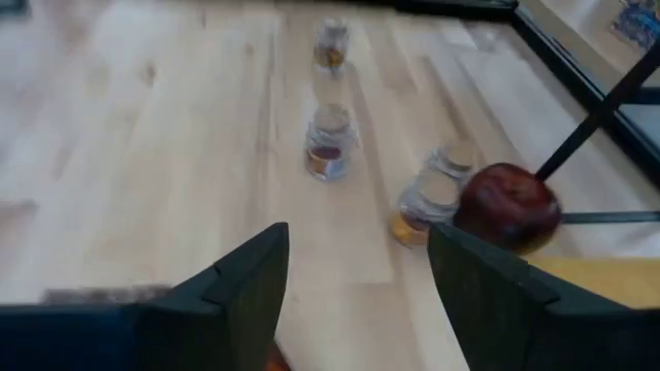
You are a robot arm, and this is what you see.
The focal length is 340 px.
* **the dark red round apple at (509, 209) horizontal side vs hand:** right
* **the jar at (331, 133) side-to-side offset:** left by 9 millimeters
* **range to the jar at (331, 133):** 274 millimeters
* **axial distance tip to the dark red round apple at (509, 209):** 107 millimeters
